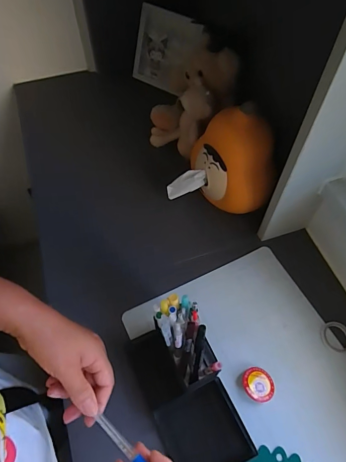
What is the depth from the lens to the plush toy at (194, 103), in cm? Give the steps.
Edge pixels: (232, 50), (155, 147)
True size across the view ≈ 25.9 cm
Size in pixels = √((232 − 155)² + (147 − 50)²) = 124 px
Focal length ≈ 340 px
Distance from the camera = focal length × true size ÷ size in pixels = 340 × 25.9 ÷ 124 = 71.0 cm
